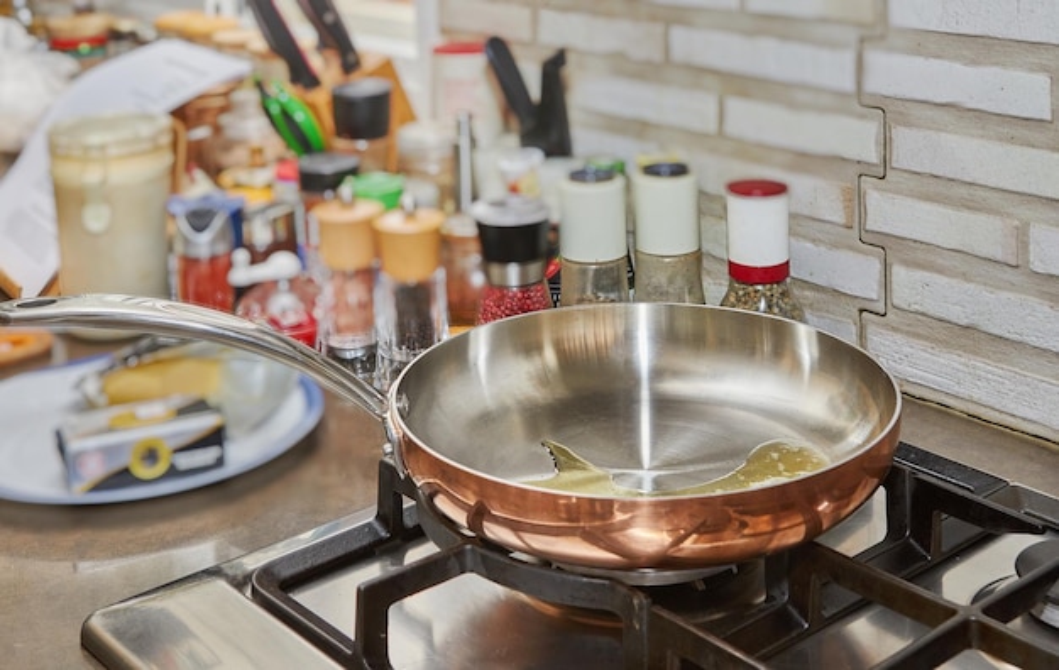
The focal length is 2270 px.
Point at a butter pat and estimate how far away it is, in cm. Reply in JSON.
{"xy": [141, 444], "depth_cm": 136.0}
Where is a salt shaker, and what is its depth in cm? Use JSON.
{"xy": [408, 288], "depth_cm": 150.0}
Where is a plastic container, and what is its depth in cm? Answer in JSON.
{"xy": [112, 202], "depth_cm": 160.6}
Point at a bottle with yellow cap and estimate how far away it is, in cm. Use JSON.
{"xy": [347, 281], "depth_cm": 152.8}
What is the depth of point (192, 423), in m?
1.376
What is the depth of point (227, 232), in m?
1.586
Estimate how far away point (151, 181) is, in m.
1.624
